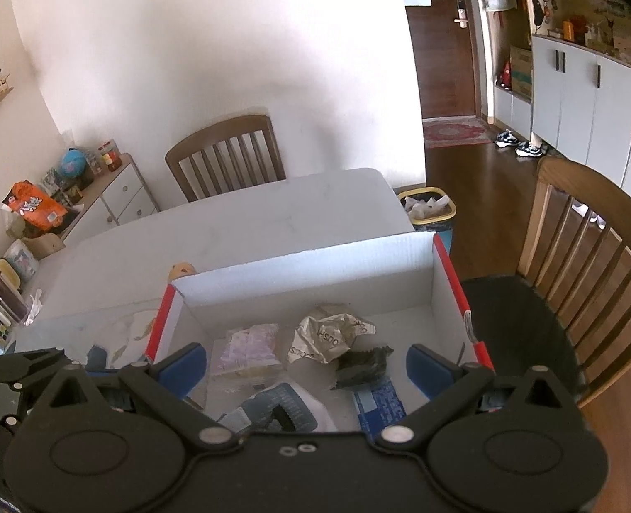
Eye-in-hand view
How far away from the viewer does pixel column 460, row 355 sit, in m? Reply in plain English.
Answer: Pixel column 460, row 355 sits 0.216 m from the camera.
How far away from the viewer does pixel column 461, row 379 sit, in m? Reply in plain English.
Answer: Pixel column 461, row 379 sits 0.076 m from the camera.
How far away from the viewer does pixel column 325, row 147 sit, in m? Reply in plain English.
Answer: Pixel column 325, row 147 sits 1.180 m from the camera.
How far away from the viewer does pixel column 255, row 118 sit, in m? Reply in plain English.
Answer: Pixel column 255, row 118 sits 1.037 m from the camera.
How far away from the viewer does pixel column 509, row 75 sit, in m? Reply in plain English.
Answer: Pixel column 509, row 75 sits 1.722 m from the camera.
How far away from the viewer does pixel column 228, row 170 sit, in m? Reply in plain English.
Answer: Pixel column 228, row 170 sits 1.193 m from the camera.
